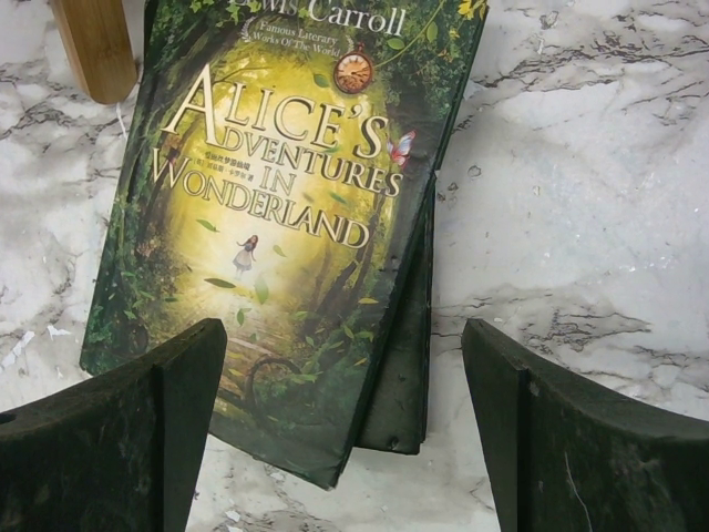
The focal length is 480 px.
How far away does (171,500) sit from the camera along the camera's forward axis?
10.7cm

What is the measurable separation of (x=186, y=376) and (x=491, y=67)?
18.4 cm

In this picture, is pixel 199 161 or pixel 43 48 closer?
pixel 199 161

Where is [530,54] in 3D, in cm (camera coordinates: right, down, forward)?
(7.8, -9.3, 21.0)

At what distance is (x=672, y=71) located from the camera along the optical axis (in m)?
0.195

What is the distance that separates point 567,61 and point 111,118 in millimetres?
241

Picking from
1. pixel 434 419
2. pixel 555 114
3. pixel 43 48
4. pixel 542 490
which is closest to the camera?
pixel 542 490

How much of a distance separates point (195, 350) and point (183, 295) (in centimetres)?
11.6

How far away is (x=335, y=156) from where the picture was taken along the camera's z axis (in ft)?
0.671

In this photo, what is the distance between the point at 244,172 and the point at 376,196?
0.206ft

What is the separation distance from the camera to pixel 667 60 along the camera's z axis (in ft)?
0.641

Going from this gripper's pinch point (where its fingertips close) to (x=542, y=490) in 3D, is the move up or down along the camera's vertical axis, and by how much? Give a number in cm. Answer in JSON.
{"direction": "down", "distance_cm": 2.1}

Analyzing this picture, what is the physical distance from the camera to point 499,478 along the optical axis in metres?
0.111

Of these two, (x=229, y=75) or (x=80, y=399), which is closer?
(x=80, y=399)

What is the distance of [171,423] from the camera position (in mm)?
106

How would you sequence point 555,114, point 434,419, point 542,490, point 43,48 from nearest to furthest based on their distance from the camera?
point 542,490 → point 555,114 → point 434,419 → point 43,48

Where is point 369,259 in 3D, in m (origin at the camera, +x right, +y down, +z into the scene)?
(0.006, -0.003, 0.202)

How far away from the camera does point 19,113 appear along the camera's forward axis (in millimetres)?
294

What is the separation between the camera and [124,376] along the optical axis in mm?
97

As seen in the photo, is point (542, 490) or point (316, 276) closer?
point (542, 490)

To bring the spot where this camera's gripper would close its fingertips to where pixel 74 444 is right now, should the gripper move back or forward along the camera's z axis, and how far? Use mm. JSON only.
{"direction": "back", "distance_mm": 78}

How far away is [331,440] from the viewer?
210mm

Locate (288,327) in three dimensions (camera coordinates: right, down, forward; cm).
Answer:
(-2.9, 2.7, 21.4)

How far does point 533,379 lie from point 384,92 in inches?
5.57

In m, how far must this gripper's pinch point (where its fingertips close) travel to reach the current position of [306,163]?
0.089

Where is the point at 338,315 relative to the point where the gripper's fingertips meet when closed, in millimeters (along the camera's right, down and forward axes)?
(-3, 2, 58)
